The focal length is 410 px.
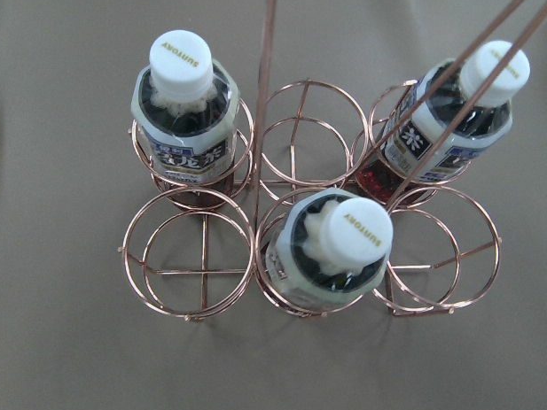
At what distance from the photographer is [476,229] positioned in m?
0.417

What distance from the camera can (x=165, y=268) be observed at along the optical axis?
38.3 cm

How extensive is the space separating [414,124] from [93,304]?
0.307 m

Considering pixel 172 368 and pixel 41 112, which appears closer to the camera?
pixel 172 368

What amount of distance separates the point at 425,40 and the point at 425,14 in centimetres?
3.8

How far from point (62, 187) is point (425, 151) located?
0.329 m

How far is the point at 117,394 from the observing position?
0.349 m

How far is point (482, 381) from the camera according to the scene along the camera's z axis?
372 mm

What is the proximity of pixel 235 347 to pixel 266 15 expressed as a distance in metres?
0.363

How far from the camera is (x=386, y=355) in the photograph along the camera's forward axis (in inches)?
14.70

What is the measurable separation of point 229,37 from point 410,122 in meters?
0.270

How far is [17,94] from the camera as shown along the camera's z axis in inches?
16.71

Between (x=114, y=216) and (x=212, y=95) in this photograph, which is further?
(x=114, y=216)

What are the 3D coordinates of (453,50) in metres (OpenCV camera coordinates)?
(0.211, -0.182, 0.482)

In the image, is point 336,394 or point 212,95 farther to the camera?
point 336,394

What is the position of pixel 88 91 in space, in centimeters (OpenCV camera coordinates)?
(-19.3, -11.8, 43.1)

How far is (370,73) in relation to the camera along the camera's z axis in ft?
1.521

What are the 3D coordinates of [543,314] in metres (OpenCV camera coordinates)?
(0.261, 0.107, 0.395)

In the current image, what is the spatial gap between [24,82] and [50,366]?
0.284 m

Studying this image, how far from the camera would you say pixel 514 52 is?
0.165 metres

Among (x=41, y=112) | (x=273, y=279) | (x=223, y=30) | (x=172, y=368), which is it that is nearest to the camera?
(x=273, y=279)

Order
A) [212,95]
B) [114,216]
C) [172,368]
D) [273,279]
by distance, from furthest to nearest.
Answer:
[114,216] → [172,368] → [273,279] → [212,95]

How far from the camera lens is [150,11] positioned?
1.535ft
